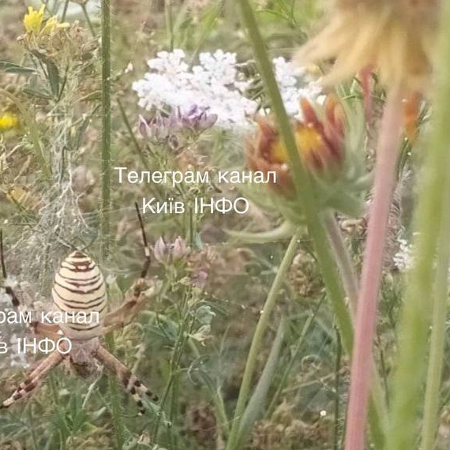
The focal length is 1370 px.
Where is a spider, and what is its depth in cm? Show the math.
Position in the image: (81, 324)
Edge pixels: (9, 407), (136, 205)
Span in pixels = sqrt((136 - 9)^2 + (407 - 205)^2) = 239 px
Physical span ≈ 4.6 cm
Depth = focal length * physical span / span in pixels = 1370 * 4.6 / 239 = 26.4 cm
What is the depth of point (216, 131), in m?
0.268
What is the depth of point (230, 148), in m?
0.268
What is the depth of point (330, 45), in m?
0.183
